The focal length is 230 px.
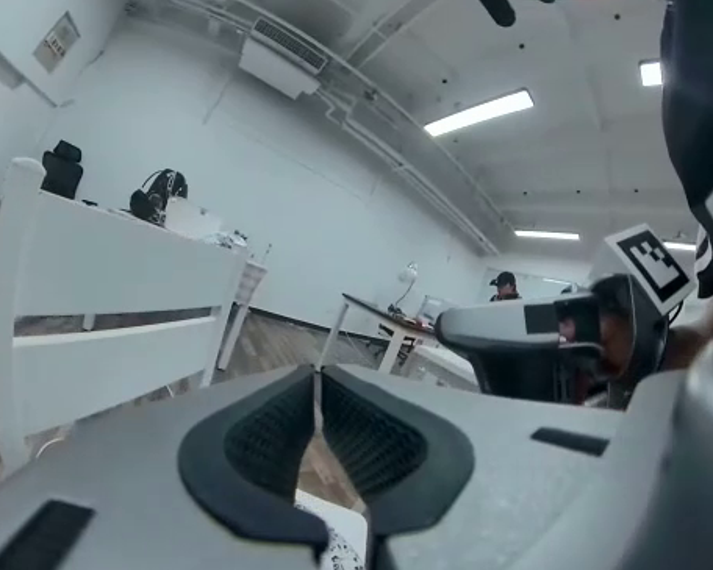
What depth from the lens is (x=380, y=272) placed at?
408.5cm

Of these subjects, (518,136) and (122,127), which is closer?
(122,127)

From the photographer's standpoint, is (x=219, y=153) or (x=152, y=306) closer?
(x=152, y=306)

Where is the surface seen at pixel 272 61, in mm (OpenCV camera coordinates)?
(-843, -2443, 1790)

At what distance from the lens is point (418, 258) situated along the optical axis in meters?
4.561

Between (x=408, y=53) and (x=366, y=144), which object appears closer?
(x=408, y=53)

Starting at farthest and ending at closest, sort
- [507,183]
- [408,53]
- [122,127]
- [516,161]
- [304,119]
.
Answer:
[507,183], [516,161], [304,119], [408,53], [122,127]

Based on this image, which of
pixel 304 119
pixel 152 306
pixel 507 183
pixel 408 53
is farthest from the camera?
pixel 507 183

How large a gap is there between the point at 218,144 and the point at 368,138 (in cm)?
199.6

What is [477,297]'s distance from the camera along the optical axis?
5.904 meters

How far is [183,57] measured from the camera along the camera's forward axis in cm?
158.2

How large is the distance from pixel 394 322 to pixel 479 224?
4938 mm

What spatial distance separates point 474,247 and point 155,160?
21.689 feet

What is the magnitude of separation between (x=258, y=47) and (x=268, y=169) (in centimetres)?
146.1

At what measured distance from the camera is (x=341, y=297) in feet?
12.235

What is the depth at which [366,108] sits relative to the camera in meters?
2.965

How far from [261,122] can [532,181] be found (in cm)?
479.9

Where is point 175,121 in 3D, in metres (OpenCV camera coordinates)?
(-2.054, -1.882, 1.833)

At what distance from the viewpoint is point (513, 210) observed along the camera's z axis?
4774 mm

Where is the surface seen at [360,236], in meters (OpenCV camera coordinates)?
(0.070, -0.767, 3.684)

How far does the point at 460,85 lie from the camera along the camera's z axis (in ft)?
7.588

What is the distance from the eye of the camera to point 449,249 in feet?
16.795

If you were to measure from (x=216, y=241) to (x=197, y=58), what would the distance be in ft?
9.100
